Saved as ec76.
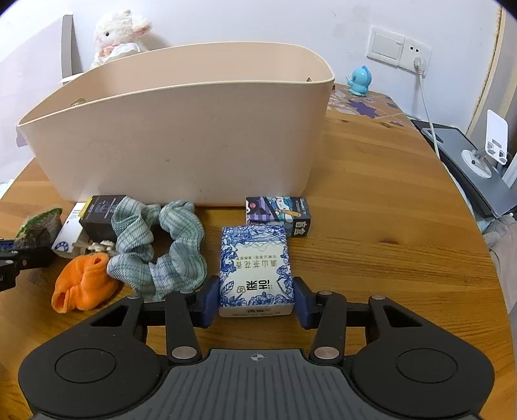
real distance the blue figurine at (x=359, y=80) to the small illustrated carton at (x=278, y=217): 0.426 m
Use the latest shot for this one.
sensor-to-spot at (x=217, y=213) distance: 0.207 m
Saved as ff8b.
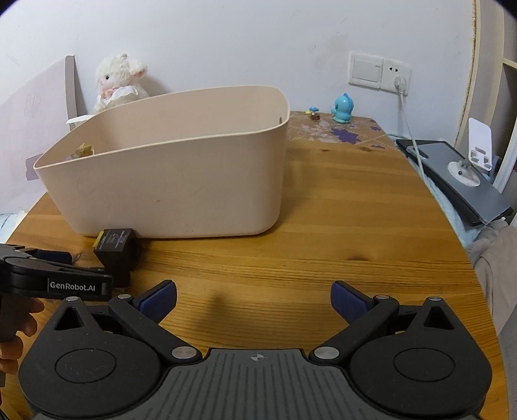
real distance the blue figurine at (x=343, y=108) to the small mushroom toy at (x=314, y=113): 0.071 m
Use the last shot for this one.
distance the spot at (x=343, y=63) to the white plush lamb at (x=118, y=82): 0.536 m
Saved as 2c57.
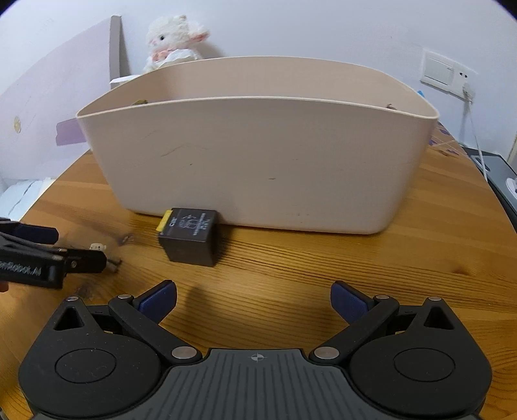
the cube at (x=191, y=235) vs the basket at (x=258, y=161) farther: The cube
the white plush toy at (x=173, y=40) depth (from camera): 0.367 m
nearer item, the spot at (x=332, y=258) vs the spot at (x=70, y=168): The spot at (x=332, y=258)
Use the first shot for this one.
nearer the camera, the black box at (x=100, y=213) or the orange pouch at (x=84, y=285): The orange pouch
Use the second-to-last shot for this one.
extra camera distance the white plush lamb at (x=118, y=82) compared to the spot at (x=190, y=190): 0.228 m
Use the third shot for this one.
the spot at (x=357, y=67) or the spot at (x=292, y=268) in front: The spot at (x=292, y=268)
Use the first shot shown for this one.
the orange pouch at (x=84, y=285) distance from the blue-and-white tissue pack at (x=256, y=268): 0.124 m
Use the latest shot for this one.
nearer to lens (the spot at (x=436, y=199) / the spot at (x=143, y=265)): The spot at (x=143, y=265)
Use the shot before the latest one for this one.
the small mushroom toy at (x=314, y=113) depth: 0.504 m
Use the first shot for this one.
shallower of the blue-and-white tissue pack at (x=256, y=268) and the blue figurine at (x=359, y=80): The blue-and-white tissue pack
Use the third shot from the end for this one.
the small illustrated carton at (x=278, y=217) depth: 0.177 m
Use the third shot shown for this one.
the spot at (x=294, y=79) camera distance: 0.261 m
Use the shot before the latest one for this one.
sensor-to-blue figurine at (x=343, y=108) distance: 0.468 m
